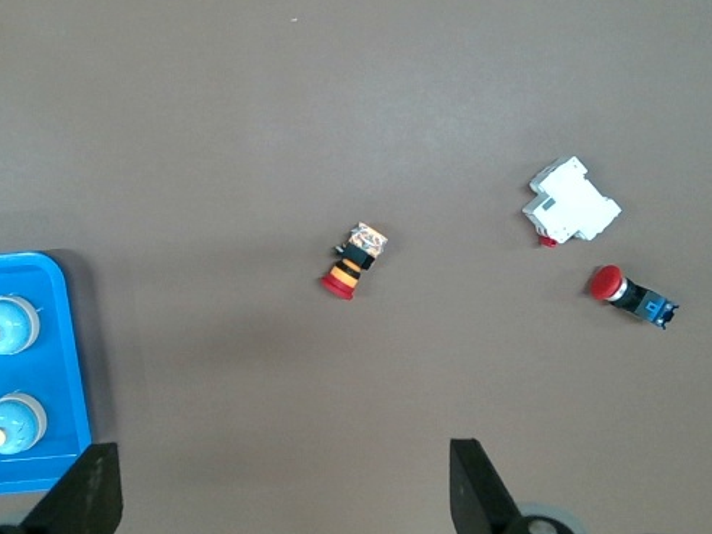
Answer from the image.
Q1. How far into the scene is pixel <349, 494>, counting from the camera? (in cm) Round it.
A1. 64 centimeters

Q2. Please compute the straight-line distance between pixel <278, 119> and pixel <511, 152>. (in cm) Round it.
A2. 24 centimeters

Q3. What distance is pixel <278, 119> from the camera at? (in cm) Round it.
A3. 58 centimeters

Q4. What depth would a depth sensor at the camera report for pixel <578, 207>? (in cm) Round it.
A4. 56 centimeters

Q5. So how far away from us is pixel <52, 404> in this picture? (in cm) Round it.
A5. 61 centimeters

